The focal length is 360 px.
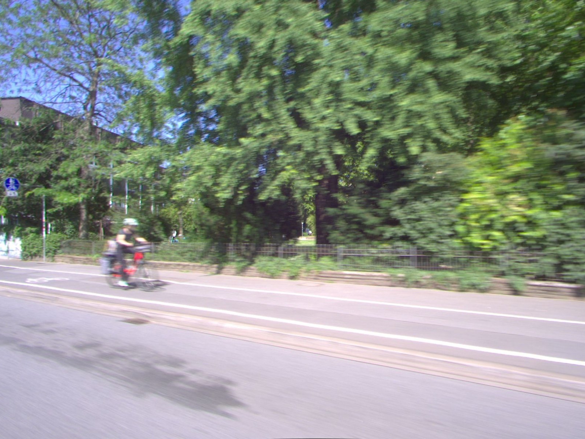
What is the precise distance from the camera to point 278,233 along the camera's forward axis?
1154 centimetres

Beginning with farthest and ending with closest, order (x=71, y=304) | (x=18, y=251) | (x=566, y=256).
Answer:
(x=18, y=251) → (x=71, y=304) → (x=566, y=256)

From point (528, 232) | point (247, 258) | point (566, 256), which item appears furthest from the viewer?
point (247, 258)

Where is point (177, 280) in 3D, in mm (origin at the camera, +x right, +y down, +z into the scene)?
(-3333, 1704, 10641)

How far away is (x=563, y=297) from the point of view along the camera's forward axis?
22.9ft

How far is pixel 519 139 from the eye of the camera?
7948mm

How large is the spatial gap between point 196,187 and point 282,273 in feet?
11.1

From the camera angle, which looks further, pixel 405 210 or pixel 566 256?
pixel 405 210

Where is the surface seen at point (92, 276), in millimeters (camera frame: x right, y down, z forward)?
(-6346, 1745, 11827)

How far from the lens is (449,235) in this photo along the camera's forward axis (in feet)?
27.5

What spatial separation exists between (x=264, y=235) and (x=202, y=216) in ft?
8.86

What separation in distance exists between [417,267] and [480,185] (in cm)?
252

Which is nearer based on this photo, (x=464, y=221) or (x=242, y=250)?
(x=464, y=221)

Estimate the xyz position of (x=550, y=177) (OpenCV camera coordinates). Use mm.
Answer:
(5492, -851, 7351)

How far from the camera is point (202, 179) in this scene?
1008 centimetres

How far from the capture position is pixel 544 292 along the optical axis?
7145 millimetres

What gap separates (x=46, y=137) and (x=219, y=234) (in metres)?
14.7

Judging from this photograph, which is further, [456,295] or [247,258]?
[247,258]

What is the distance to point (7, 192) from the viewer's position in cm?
1937

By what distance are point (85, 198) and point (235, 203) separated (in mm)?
10994

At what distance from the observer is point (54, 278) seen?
11.3 m

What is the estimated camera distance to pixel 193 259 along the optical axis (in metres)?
13.1

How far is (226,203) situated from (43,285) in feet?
18.2
